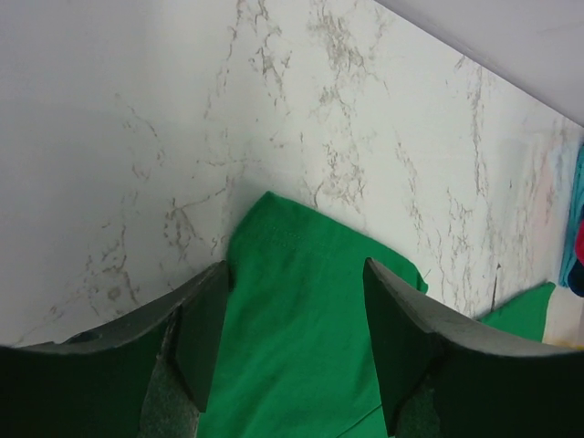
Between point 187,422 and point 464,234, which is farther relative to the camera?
point 464,234

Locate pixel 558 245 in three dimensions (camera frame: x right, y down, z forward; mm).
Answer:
(383, 36, 517)

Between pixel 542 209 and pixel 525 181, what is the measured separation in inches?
3.45

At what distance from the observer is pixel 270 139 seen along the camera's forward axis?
0.16m

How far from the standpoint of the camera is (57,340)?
0.12 meters

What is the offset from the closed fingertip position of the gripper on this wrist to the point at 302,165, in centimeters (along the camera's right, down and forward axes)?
(0.4, -4.5, 2.3)

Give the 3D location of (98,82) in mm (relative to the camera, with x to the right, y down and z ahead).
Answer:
(-62, -43, 111)

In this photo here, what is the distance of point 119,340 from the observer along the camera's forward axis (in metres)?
0.07

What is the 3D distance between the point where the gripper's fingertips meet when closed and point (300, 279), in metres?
0.03

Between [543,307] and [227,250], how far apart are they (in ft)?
1.70

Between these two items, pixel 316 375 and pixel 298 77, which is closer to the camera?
pixel 298 77

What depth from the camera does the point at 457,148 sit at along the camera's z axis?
27.2 cm

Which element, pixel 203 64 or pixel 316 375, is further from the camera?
pixel 316 375

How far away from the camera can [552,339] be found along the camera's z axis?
594mm

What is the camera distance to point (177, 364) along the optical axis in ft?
0.27

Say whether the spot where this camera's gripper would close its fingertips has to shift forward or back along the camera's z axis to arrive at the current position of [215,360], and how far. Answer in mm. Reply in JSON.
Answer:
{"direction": "back", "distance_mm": 28}

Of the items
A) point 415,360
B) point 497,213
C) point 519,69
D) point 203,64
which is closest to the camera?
point 415,360

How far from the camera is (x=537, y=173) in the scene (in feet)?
1.33

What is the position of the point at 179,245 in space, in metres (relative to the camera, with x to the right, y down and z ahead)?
(-0.045, 0.010, 0.138)

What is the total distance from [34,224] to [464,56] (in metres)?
0.28

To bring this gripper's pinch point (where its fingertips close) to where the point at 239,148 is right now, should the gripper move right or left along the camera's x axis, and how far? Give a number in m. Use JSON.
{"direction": "left", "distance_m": 0.022}

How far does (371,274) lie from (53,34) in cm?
12.2

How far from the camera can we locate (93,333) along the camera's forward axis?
73mm

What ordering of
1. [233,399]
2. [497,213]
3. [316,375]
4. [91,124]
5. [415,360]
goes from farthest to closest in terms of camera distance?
[497,213] > [316,375] > [233,399] > [91,124] > [415,360]

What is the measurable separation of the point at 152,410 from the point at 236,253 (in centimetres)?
8.6

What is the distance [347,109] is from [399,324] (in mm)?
127

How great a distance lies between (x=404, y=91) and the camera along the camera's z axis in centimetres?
21.6
